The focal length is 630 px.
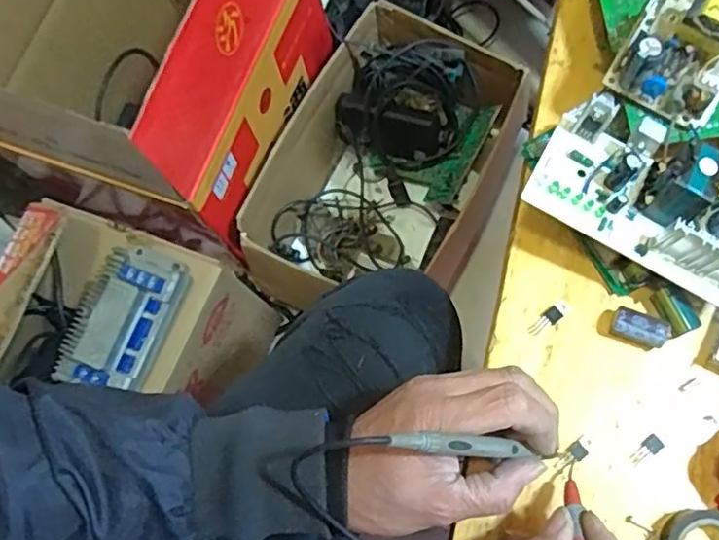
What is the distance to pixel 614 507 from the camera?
35.1 cm

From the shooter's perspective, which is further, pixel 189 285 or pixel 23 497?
pixel 189 285

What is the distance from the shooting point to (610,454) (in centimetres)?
36.1

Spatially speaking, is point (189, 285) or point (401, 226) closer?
point (189, 285)

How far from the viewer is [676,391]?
0.368 metres

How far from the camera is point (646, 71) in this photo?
1.224ft

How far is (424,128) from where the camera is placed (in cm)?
92.7

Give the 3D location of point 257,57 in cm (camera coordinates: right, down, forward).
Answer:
(-11.9, -25.5, 80.4)

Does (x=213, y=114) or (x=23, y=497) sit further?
(x=213, y=114)

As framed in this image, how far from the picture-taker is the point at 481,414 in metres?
0.305

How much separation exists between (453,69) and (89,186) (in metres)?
0.611

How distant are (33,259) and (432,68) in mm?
547

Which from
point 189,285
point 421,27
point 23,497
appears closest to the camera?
point 23,497

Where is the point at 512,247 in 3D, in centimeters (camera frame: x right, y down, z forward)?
(10.4, -1.4, 41.4)

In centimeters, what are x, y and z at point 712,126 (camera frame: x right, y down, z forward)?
(22.6, -9.1, 38.6)

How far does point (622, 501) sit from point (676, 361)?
0.095 meters

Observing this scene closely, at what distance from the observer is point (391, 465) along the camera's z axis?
316 millimetres

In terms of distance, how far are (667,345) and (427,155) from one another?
2.037 ft

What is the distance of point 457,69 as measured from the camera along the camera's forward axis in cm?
89.6

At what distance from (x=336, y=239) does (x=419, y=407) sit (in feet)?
2.100

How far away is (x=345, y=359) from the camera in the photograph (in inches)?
17.24

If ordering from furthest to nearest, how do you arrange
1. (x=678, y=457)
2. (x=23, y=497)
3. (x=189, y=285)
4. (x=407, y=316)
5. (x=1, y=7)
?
(x=1, y=7) → (x=189, y=285) → (x=407, y=316) → (x=678, y=457) → (x=23, y=497)

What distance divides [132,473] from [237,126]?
1.855 feet
